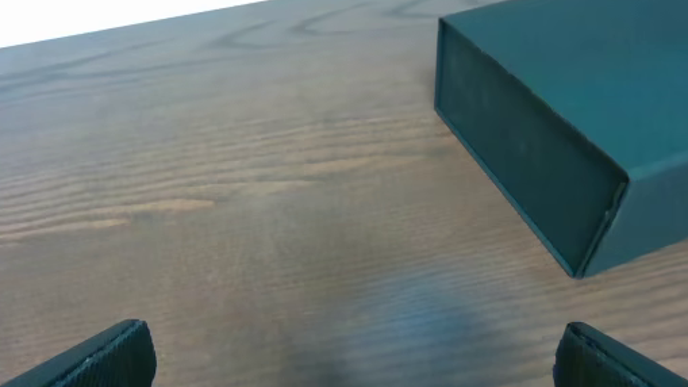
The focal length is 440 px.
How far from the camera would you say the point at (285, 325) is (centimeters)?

The camera is 24.7 cm from the point at (285, 325).

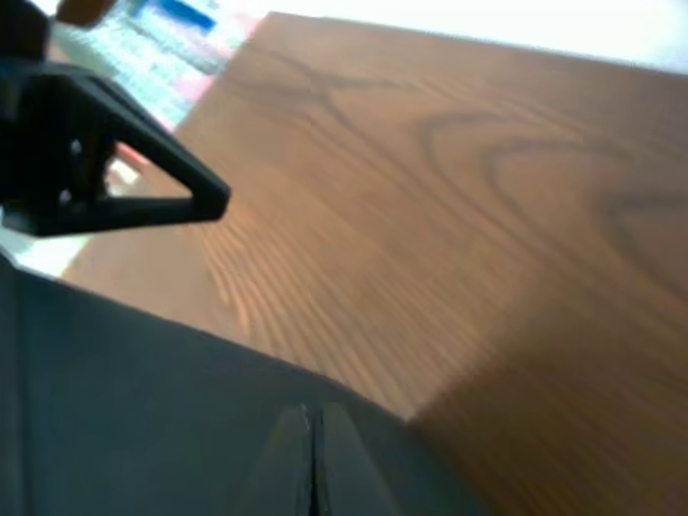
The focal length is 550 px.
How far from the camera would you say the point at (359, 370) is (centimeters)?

The camera is 41.8 cm from the point at (359, 370).

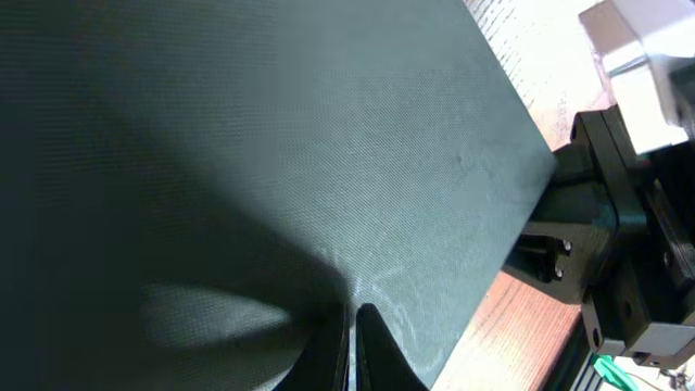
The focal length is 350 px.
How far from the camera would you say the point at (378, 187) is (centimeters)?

The camera is 10.3 cm from the point at (378, 187).

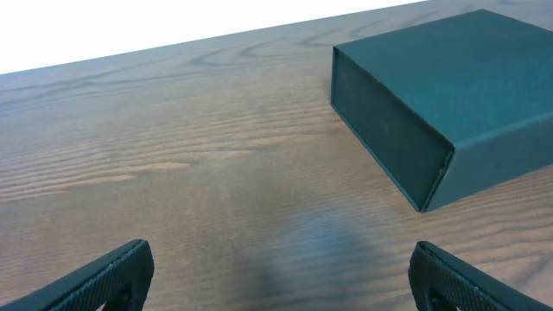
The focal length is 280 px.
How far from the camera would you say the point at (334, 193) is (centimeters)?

The camera is 27.3 cm from the point at (334, 193).

